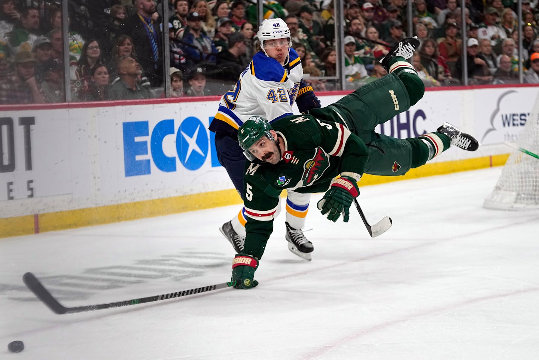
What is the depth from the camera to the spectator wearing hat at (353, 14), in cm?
1478.9
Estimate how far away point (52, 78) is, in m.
10.234
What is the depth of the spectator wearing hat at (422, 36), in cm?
1618.7
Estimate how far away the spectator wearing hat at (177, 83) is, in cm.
1175.8
